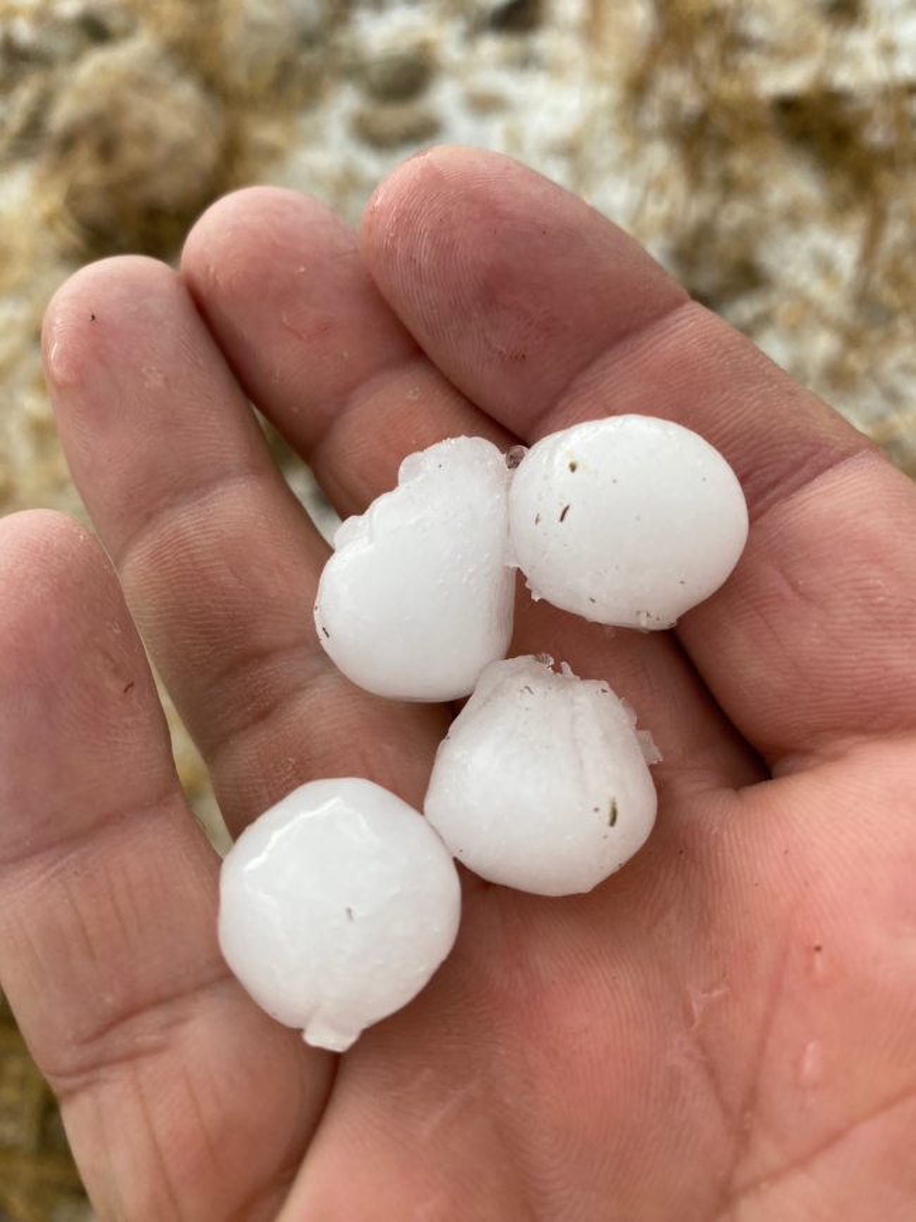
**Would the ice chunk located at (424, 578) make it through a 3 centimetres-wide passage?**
yes

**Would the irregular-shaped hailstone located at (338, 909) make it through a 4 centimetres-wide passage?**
yes

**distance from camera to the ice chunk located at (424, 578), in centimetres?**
around 16.1 centimetres

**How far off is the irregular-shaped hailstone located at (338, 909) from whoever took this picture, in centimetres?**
around 14.9 centimetres

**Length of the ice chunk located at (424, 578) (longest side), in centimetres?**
around 2.7 centimetres

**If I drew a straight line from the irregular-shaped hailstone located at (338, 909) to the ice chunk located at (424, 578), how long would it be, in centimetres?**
around 3.3 centimetres

